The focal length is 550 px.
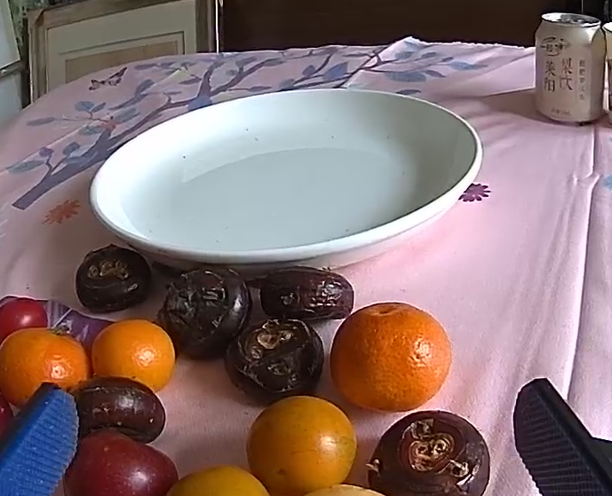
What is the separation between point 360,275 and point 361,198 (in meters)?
0.073

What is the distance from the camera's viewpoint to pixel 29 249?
0.357 meters

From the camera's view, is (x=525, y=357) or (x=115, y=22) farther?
(x=115, y=22)

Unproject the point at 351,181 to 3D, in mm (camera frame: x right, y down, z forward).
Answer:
(31, -45, 371)

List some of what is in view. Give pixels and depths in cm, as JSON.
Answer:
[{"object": "drink can", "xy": [568, 68], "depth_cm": 40.5}, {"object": "empty white plate", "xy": [286, 175], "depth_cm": 39.2}]

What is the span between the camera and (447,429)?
179mm

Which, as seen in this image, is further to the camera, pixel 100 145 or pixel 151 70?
pixel 151 70

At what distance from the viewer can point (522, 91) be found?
49.6 centimetres

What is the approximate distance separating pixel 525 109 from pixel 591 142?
87 mm

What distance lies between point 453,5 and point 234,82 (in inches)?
29.08

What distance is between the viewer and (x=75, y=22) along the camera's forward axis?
4.499 ft

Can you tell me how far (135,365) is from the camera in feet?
0.719

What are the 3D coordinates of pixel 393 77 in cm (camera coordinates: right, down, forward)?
(9.4, -18.2, 56.1)

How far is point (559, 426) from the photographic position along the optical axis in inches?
3.56

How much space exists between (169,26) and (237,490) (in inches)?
53.29

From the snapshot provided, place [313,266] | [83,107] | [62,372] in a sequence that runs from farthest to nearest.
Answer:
[83,107], [313,266], [62,372]

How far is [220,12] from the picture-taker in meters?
1.265

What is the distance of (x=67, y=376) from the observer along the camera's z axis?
0.695 feet
